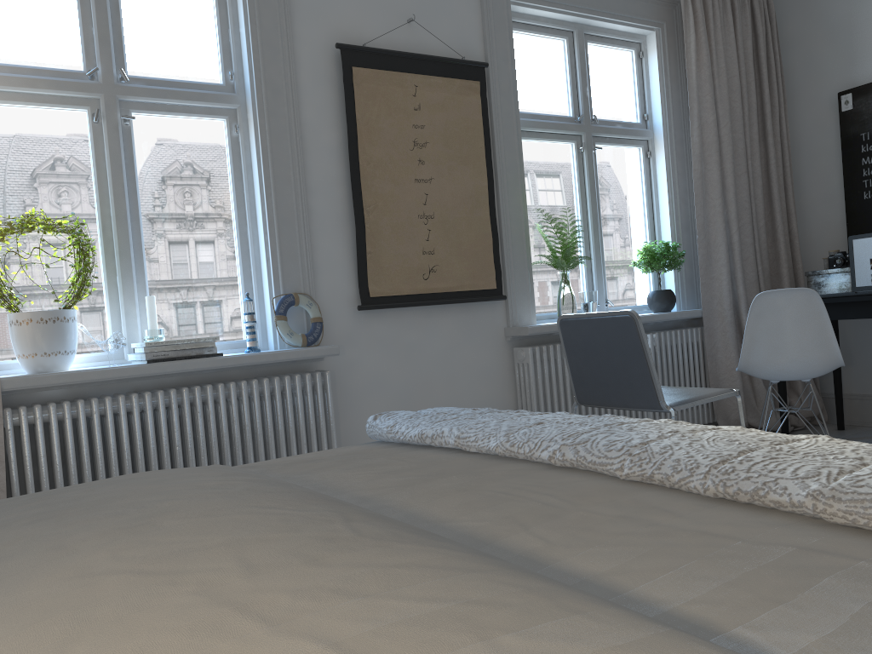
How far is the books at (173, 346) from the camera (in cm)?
280.2
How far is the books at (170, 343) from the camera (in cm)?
280.4
